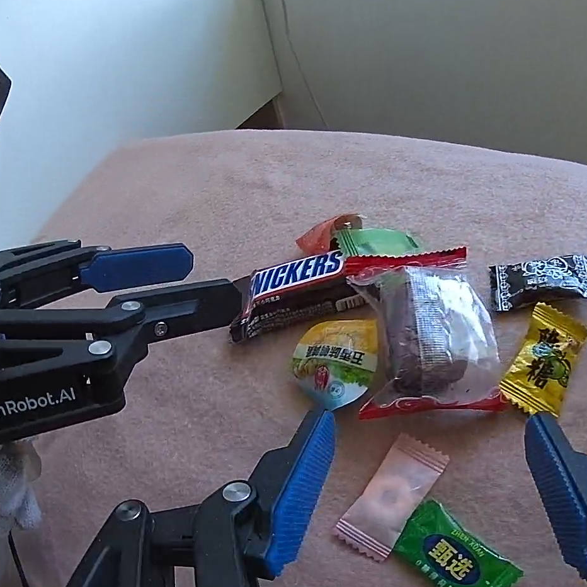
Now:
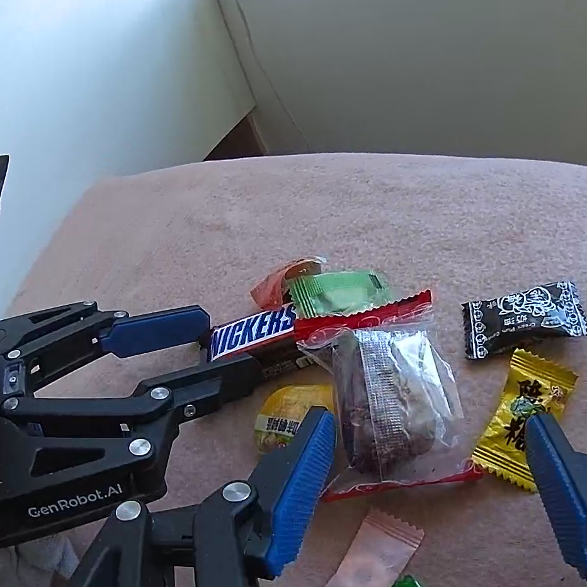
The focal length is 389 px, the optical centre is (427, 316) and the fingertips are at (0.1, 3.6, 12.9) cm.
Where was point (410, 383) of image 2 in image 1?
[452, 312]
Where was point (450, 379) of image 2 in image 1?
[485, 315]
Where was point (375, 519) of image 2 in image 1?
[403, 444]
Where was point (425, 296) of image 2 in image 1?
[461, 252]
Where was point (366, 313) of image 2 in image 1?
[411, 257]
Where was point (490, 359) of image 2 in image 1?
[514, 313]
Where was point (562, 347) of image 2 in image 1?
[576, 307]
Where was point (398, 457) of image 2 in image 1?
[438, 375]
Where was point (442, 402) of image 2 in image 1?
[479, 331]
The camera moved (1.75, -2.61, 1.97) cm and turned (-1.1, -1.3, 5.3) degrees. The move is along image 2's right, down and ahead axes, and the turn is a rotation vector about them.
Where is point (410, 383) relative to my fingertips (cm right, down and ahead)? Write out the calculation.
In image 1: (452, 312)
Lens distortion: small
Without the rotation = (452, 312) rotated by (1.1, 1.3, -5.3) degrees = (460, 302)
Shift in y = 302 - 383 = -81 px
Pixels from centre = 302 - 316 = -14 px
Depth = (focal length · move down - pixels from centre · move ahead) / shift = (389 · (-2.61) - (-14) · 1.97) / (-81) = (-1015.29 - (-27.58)) / (-81) = -987.71 / (-81) = 12.2 cm
Right of the camera = (x - centre x) · depth / focal length = (410 - 427) · 12.2 / 389 = -0.5 cm
Down from the camera = (y - centre y) · depth / focal length = (383 - 316) · 12.2 / 389 = 2.1 cm
From the fingertips = (right, down, depth) - fingertips = (-0.5, 2.1, 12.2) - (0.1, 3.6, 12.9) = (-0.6, -1.5, -0.7) cm
Would the fingertips close on that exact spot? maybe
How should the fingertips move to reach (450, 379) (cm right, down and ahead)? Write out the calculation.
In image 1: (485, 315)
Lens distortion: small
Without the rotation = (485, 315) rotated by (1.1, 1.3, -5.3) degrees = (493, 302)
Shift in y = 302 - 379 = -77 px
Pixels from centre = 302 - 316 = -14 px
Depth = (focal length · move down - pixels from centre · move ahead) / shift = (389 · (-2.61) - (-14) · 1.97) / (-77) = (-1015.29 - (-27.58)) / (-77) = -987.71 / (-77) = 12.8 cm
Right of the camera = (x - centre x) · depth / focal length = (450 - 427) · 12.8 / 389 = 0.8 cm
Down from the camera = (y - centre y) · depth / focal length = (379 - 316) · 12.8 / 389 = 2.1 cm
From the fingertips = (right, down, depth) - fingertips = (0.8, 2.1, 12.8) - (0.1, 3.6, 12.9) = (0.7, -1.5, -0.1) cm
Would the fingertips close on that exact spot? maybe
